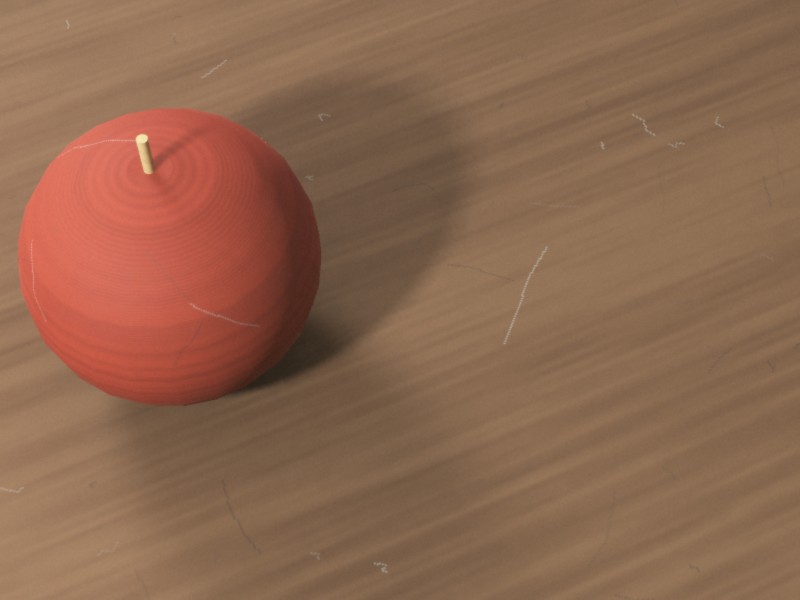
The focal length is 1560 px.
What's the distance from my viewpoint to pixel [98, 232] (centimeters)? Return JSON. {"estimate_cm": 33.3}
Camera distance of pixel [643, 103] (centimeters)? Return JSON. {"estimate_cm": 43.0}
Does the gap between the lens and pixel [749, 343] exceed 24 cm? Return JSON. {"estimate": true}
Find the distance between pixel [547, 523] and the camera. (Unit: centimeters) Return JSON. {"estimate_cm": 35.8}
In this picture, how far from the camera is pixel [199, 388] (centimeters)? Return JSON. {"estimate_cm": 34.9}
